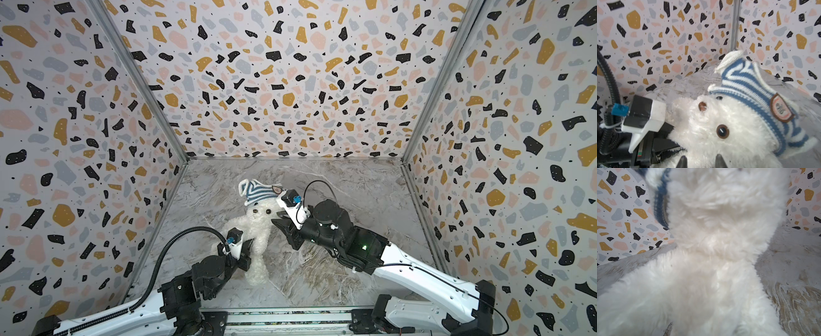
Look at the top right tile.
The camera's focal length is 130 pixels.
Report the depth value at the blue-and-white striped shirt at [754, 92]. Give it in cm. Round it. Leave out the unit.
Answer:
16
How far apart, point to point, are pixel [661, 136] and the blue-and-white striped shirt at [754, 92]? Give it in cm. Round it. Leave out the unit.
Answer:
17
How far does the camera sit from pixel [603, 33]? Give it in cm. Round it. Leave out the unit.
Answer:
48
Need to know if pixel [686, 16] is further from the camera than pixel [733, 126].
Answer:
yes
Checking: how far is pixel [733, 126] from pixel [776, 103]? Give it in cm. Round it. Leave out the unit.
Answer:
6
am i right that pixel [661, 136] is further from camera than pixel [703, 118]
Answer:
yes
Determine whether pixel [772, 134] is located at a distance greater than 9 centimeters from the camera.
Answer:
yes
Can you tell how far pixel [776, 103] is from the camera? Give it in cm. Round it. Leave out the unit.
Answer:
16
